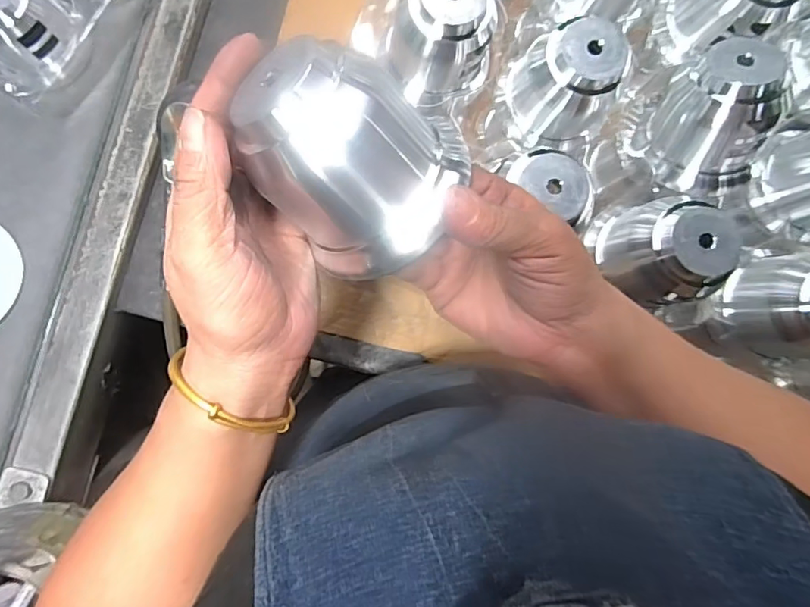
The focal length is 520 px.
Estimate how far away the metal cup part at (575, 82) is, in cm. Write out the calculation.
Endpoints: (571, 20), (570, 141)
Real size ≈ 9.0 cm
Apparent size = sqrt((571 - 570)^2 + (141 - 20)^2) = 121 px
Distance = focal length * real size / apparent size = 520 * 9.0 / 121 = 38.7 cm
